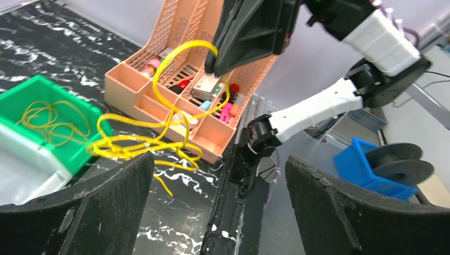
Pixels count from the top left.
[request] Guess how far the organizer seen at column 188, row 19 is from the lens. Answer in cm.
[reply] 68.7 cm
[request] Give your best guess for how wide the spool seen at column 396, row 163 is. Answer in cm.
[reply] 12.5 cm
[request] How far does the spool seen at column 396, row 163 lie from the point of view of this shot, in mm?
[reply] 677 mm
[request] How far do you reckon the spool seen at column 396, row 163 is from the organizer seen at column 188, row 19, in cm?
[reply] 75.6 cm
